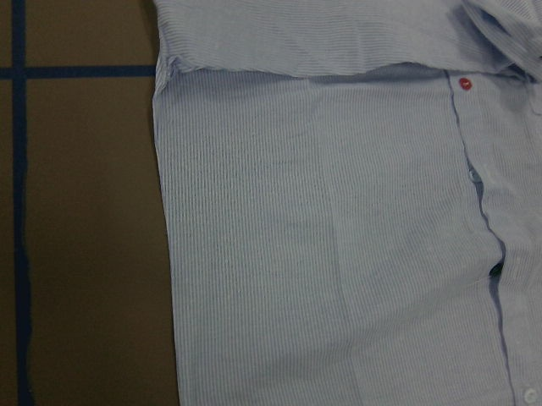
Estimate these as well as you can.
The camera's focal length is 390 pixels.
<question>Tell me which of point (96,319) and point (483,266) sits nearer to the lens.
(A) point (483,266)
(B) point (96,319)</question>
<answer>B</answer>
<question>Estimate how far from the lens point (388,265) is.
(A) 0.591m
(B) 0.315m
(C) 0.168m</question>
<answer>B</answer>
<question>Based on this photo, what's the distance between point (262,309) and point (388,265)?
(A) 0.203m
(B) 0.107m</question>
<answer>B</answer>
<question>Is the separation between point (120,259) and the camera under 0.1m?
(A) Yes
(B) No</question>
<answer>B</answer>
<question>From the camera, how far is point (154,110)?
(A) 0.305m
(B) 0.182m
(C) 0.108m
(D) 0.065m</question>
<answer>A</answer>
